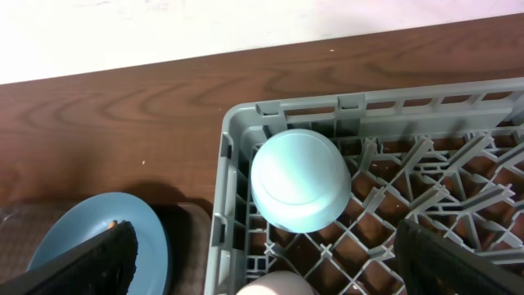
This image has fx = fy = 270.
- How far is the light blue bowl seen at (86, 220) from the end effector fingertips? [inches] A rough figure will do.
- roughly 15 in
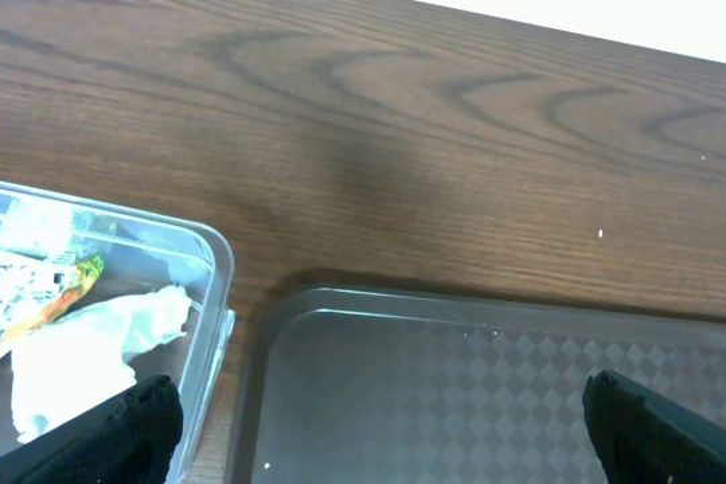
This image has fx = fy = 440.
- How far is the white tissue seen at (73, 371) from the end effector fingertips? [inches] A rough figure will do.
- roughly 8 in
